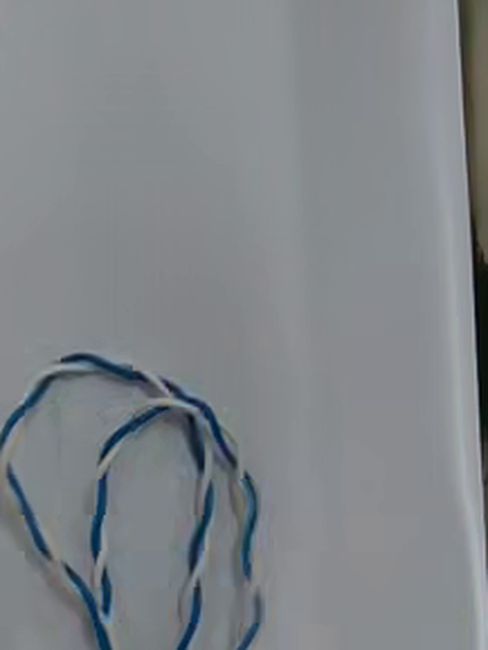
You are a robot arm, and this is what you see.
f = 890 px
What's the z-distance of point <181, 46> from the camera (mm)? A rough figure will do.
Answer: It's 127 mm away.
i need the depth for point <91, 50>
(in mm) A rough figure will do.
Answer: 124 mm.
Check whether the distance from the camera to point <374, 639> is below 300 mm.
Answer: Yes.
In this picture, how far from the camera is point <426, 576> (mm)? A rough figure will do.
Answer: About 131 mm.
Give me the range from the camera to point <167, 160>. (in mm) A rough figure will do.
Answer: Roughly 125 mm.
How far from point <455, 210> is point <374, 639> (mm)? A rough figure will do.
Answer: approx 63 mm
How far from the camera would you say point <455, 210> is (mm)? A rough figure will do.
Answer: The camera is 135 mm from point <455, 210>.
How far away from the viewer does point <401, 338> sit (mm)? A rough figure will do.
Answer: The depth is 132 mm.
